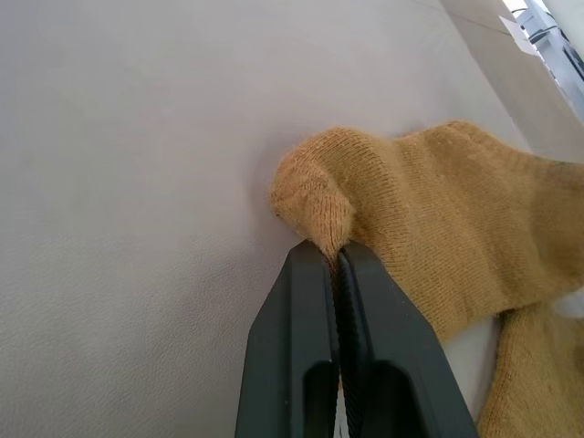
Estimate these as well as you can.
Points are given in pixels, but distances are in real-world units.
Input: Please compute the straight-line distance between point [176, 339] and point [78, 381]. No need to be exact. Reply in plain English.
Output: They're about 20 mm apart.
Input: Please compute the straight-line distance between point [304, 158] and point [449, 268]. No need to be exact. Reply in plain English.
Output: They're about 63 mm apart.
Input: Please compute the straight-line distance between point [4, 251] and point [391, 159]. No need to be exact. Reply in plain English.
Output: They're about 108 mm apart.
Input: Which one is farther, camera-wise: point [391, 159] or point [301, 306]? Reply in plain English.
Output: Looks like point [391, 159].
